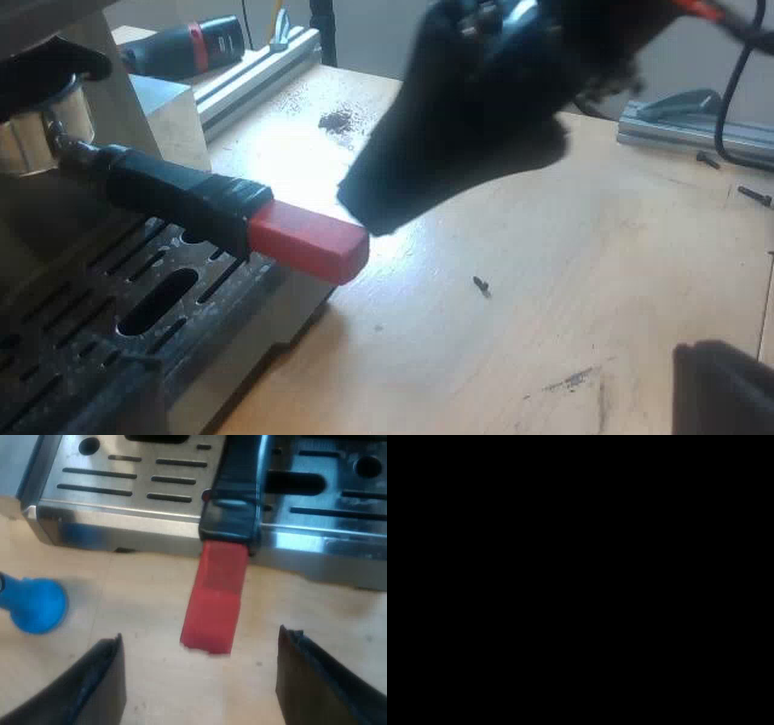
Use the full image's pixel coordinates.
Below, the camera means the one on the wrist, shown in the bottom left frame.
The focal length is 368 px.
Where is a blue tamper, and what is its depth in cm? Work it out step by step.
Pixel: (30, 604)
Opposite edges: (29, 633), (35, 578)
Apparent size = √((35 - 29)² + (633 - 578)²) = 55 px
Physical size ≈ 4.8 cm
Depth = focal length × physical size / apparent size = 368 × 4.8 / 55 = 32.1 cm
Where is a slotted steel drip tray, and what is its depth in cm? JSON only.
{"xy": [121, 480], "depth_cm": 29.6}
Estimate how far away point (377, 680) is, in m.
0.27
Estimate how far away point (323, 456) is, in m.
0.27
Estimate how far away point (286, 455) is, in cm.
27.6
